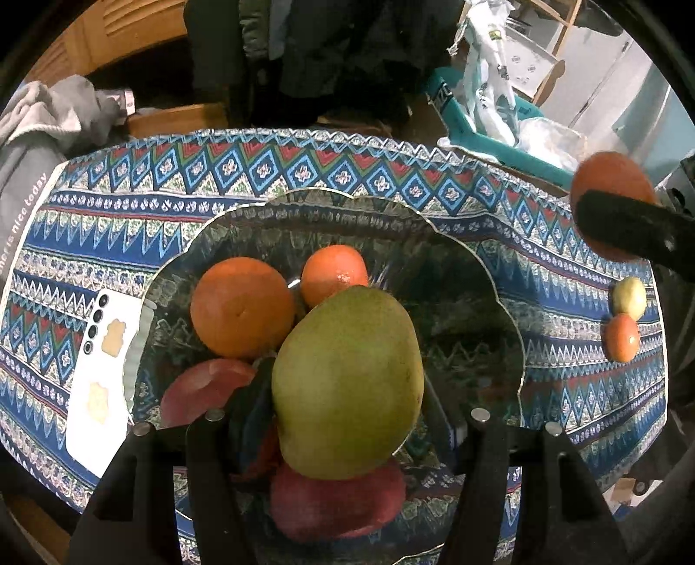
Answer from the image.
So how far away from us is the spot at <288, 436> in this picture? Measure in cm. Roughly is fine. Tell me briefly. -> I'd say 8 cm.
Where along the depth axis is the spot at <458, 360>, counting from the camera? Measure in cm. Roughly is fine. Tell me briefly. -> Estimated at 17 cm.
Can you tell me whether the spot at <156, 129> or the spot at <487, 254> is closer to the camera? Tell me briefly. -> Pretty sure it's the spot at <487, 254>.
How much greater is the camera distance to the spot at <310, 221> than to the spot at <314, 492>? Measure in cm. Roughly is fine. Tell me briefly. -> That's about 11 cm.
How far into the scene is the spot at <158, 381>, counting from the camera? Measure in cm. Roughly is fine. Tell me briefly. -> I'd estimate 15 cm.
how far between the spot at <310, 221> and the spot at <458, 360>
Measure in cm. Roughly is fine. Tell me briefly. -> I get 15 cm.
